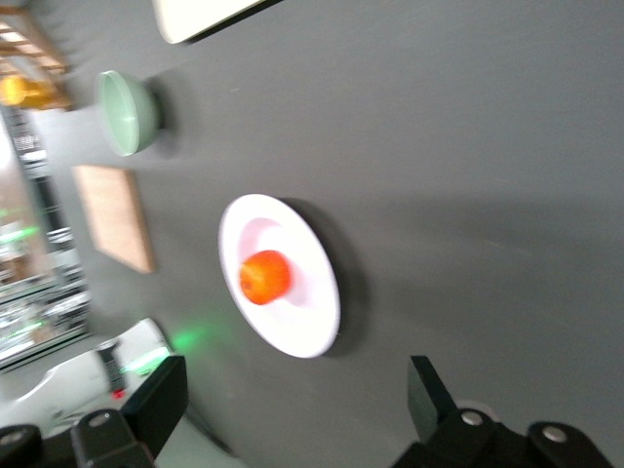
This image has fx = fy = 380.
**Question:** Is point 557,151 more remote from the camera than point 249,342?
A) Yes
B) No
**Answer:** B) No

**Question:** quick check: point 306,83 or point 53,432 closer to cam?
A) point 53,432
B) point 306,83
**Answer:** B) point 306,83

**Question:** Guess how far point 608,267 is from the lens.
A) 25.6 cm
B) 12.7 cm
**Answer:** A) 25.6 cm

